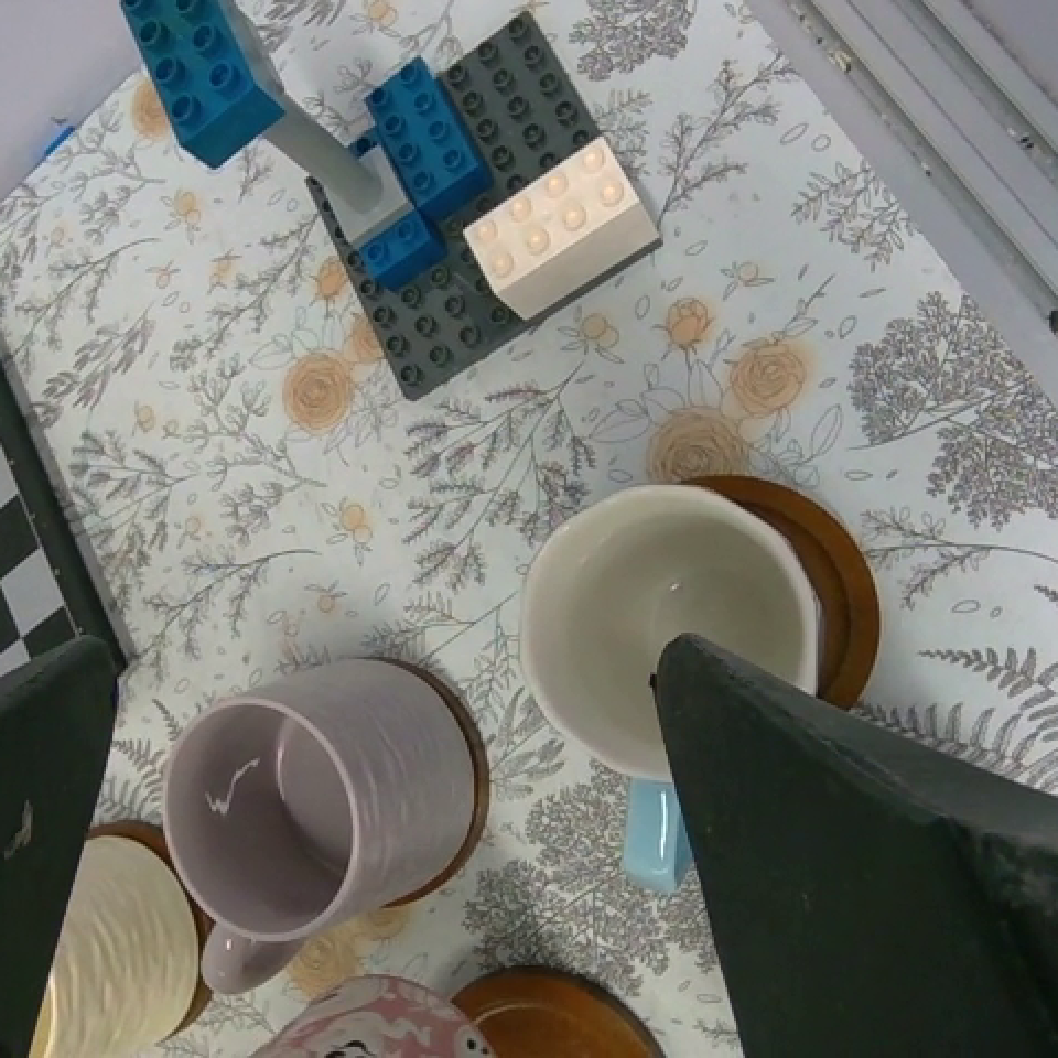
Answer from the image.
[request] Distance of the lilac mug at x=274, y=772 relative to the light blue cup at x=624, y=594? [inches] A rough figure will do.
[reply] About 8 inches
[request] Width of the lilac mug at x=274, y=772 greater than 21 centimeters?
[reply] No
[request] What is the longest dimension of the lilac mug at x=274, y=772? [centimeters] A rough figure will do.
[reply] About 12 centimeters
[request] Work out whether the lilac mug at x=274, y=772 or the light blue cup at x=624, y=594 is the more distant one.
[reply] The lilac mug
